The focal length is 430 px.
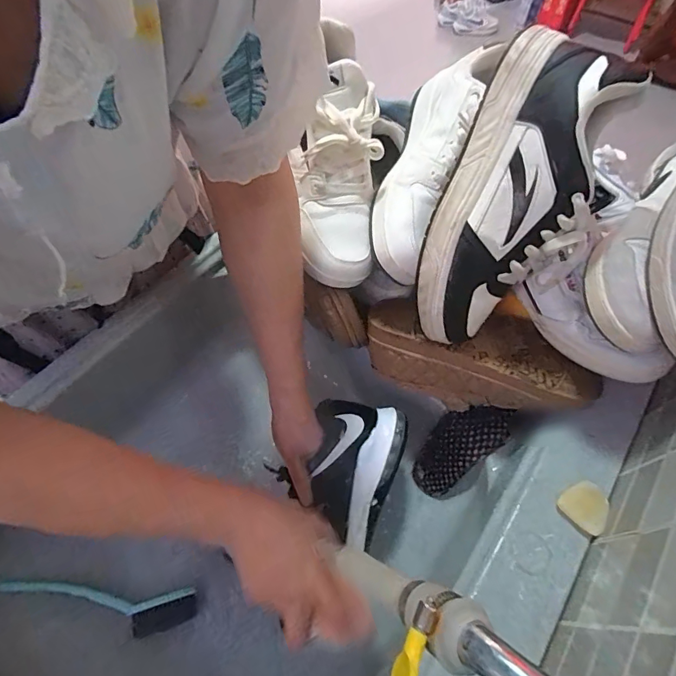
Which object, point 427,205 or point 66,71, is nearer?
point 66,71

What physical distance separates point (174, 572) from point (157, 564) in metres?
0.028

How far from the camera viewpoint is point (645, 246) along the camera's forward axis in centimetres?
35.9

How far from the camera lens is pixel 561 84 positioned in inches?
13.23

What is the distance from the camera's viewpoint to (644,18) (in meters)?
1.850

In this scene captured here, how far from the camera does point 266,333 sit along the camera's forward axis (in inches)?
17.30

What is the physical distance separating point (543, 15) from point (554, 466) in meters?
2.495

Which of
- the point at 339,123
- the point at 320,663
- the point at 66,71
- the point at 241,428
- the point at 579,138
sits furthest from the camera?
the point at 241,428

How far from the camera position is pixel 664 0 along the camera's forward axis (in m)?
1.795

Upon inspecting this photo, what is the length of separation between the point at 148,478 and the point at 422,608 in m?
0.221

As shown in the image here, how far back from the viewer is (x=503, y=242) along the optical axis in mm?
374

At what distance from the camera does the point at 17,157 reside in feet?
0.634

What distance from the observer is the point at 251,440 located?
63.9cm

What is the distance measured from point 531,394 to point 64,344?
1.706 ft

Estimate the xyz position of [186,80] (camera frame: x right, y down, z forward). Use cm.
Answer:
(-9.2, -15.6, 26.0)

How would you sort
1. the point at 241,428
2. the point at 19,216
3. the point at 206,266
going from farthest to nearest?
the point at 241,428 > the point at 206,266 > the point at 19,216

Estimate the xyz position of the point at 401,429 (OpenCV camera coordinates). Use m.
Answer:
(0.073, 0.106, 0.492)

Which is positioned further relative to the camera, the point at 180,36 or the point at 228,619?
the point at 228,619

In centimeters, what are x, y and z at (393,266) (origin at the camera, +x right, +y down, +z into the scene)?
(5.6, -7.2, 43.3)

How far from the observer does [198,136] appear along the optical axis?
303 mm

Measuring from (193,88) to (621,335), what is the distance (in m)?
0.371

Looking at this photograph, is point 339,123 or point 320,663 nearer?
point 339,123

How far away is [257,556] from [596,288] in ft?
1.250
